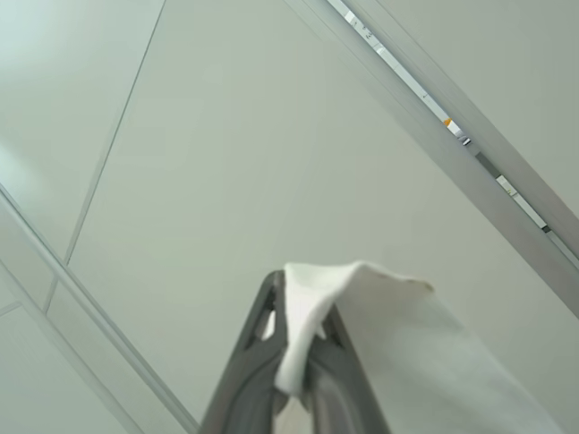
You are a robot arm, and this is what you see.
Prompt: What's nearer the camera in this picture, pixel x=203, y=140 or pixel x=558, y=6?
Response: pixel x=558, y=6

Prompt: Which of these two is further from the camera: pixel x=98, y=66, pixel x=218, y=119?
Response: pixel x=98, y=66

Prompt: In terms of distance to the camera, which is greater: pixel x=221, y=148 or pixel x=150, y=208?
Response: pixel x=150, y=208

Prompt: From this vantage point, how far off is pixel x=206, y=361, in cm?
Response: 90.7

